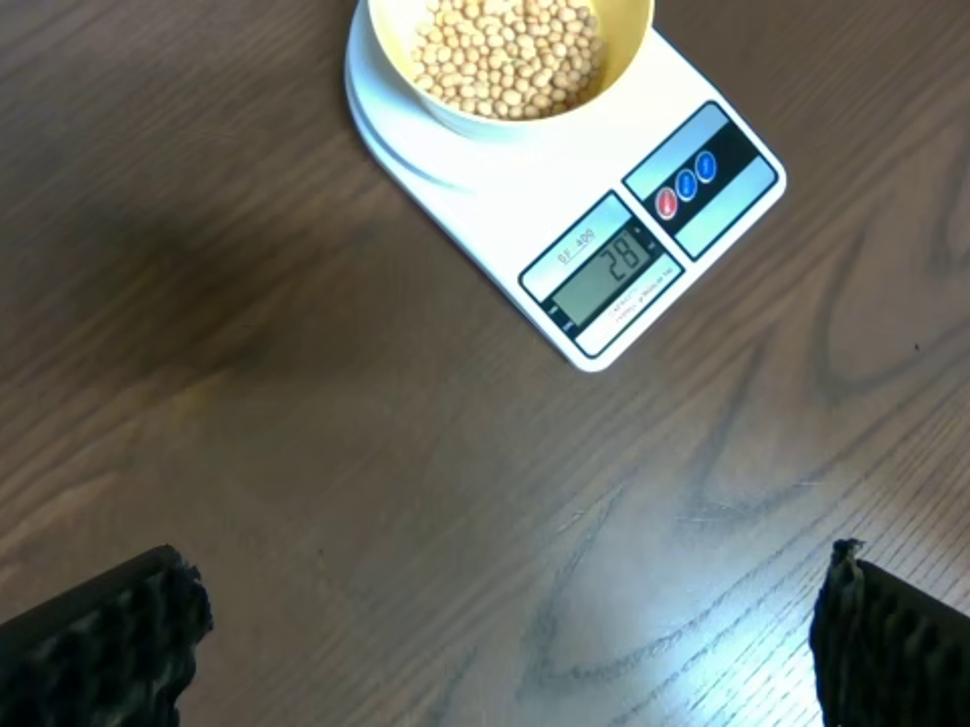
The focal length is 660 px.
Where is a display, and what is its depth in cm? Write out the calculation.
Pixel: (619, 261)
Edge pixels: (564, 312), (638, 243)
Size in the image = sqrt((638 - 564)^2 + (312 - 243)^2) = 101 px
True size ≈ 5.2 cm
Depth = focal length * true size / size in the image = 660 * 5.2 / 101 = 34.0 cm
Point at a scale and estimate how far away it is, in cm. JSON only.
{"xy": [597, 215], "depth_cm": 32.7}
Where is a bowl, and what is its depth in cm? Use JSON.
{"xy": [399, 39], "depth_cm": 29.0}
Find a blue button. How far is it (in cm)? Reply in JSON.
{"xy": [704, 164], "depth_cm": 33.6}
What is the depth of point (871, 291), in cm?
35.3
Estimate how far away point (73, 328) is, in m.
0.327
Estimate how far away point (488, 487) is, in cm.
32.7
